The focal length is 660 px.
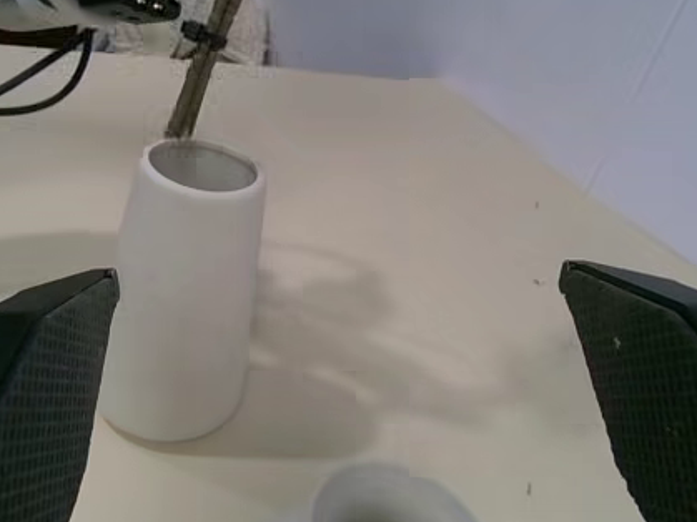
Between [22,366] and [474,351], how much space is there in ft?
1.339

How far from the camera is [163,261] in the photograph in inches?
10.61

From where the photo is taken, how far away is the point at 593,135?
2.516 feet

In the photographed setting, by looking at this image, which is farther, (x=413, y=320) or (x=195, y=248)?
(x=413, y=320)

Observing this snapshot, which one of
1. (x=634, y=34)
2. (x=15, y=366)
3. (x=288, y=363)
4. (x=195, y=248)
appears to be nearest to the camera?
(x=15, y=366)

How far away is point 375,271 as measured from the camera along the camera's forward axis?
497mm

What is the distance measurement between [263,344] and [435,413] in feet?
0.356

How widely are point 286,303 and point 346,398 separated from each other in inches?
3.28

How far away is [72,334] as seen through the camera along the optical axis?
0.265 feet

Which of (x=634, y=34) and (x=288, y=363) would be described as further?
(x=634, y=34)

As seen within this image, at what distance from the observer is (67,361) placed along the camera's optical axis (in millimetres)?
79

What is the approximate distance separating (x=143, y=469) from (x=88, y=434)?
239 mm

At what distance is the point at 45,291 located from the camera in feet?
0.267

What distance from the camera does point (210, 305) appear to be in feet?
0.925

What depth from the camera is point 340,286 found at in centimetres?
46.7

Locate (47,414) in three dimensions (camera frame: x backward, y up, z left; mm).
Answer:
(-73, -18, 34)

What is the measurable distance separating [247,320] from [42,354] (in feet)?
0.784

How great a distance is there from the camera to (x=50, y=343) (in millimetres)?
74

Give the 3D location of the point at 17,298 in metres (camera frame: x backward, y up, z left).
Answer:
(-0.078, -0.005, 0.041)

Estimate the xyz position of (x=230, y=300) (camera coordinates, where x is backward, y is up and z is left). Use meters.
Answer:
(-0.287, -0.017, 0.052)

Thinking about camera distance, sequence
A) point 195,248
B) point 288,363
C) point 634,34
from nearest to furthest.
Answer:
1. point 195,248
2. point 288,363
3. point 634,34

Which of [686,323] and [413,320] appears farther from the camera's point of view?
[413,320]

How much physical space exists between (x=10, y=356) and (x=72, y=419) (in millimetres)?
18
